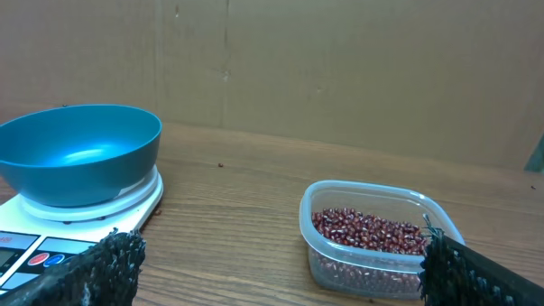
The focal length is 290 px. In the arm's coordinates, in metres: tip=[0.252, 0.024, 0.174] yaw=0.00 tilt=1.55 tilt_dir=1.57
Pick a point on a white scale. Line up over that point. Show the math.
White scale: at (47, 233)
Where the gripper would land: below the image
Error right in the image: about -0.226 m
Error up in the image: about 0.154 m
Image right, in the arm's axes = (cos(yaw), sin(yaw)) = (cos(0.00), sin(0.00)) = (1.000, 0.000)
Image up, in the arm's axes = (-sin(yaw), cos(yaw)) = (0.000, 1.000)
Move = error right * image right + error up * image up = -0.226 * (1.000, 0.000) + 0.154 * (0.000, 1.000) = (-0.226, 0.154) m
Goal = tip + move = (0.252, 0.024) + (-0.226, 0.154) = (0.026, 0.178) m
Distance to move = sqrt((-0.226)^2 + 0.154^2) = 0.273 m
Lined up to begin with (within 0.02 m)? 0.273 >= 0.02, so no
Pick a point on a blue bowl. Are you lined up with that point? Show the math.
Blue bowl: at (78, 149)
Where the gripper would land: below the image
Error right in the image: about -0.269 m
Error up in the image: about 0.279 m
Image right, in the arm's axes = (cos(yaw), sin(yaw)) = (cos(0.00), sin(0.00)) = (1.000, 0.000)
Image up, in the arm's axes = (-sin(yaw), cos(yaw)) = (0.000, 1.000)
Move = error right * image right + error up * image up = -0.269 * (1.000, 0.000) + 0.279 * (0.000, 1.000) = (-0.269, 0.279) m
Goal = tip + move = (0.252, 0.024) + (-0.269, 0.279) = (-0.017, 0.303) m
Distance to move = sqrt((-0.269)^2 + 0.279^2) = 0.388 m
Lined up (within 0.02 m)? 0.388 >= 0.02, so no
